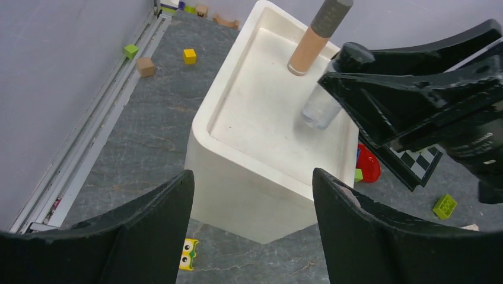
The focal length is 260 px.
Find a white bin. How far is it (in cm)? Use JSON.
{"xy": [255, 150], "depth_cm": 29.5}
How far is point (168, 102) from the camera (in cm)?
56.7
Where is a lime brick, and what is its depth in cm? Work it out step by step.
Location: (446, 204)
Endpoints: (438, 200), (451, 213)
Apparent size = √((451 − 438)² + (213 − 200)²) = 18 px
Real size ≈ 4.4 cm
Depth = focal length × real size / apparent size = 260 × 4.4 / 18 = 63.6 cm
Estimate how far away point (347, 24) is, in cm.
72.4
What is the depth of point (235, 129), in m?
0.30
